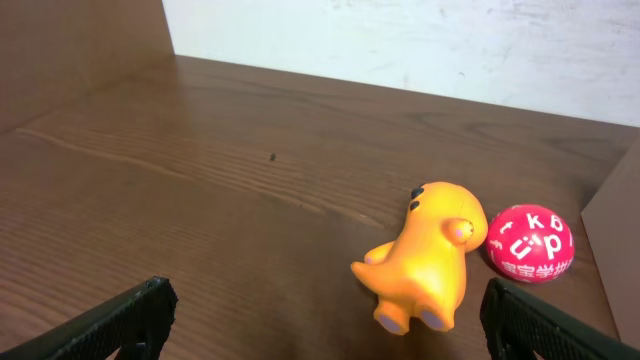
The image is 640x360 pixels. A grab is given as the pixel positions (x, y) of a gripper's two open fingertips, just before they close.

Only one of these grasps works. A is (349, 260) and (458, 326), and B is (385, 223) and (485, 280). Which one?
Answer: B

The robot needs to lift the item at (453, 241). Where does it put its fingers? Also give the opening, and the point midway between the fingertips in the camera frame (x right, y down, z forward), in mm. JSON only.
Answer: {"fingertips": [[389, 219], [479, 266]], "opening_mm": 77, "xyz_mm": [86, 48, 258]}

